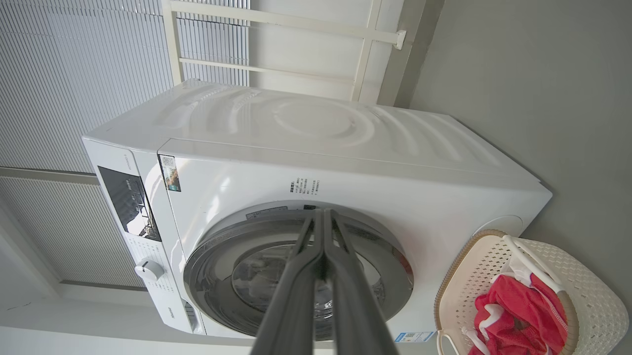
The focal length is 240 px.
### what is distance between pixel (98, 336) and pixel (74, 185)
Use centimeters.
110.2 cm

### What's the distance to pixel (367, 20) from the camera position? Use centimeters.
106.0 cm

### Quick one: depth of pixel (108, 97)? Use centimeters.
123.5 cm

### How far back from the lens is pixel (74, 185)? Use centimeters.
146.7 cm

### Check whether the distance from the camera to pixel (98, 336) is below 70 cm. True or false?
false

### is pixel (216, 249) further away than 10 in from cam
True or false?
true

